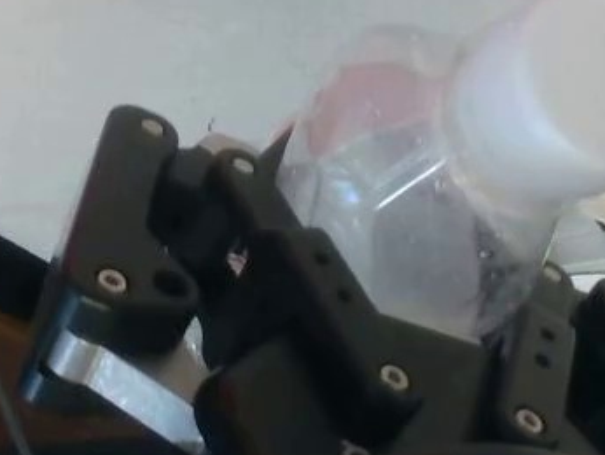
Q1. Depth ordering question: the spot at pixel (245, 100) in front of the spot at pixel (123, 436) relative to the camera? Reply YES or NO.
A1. YES.

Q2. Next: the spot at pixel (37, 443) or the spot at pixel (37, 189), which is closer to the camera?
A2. The spot at pixel (37, 189) is closer.

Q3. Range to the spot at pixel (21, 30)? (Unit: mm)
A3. About 534 millimeters.

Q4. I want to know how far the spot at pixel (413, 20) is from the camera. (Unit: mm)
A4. It's about 506 millimeters away.

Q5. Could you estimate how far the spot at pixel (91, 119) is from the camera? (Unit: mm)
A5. Maybe 603 millimeters.

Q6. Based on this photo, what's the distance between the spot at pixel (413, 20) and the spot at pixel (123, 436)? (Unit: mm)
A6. 936 millimeters

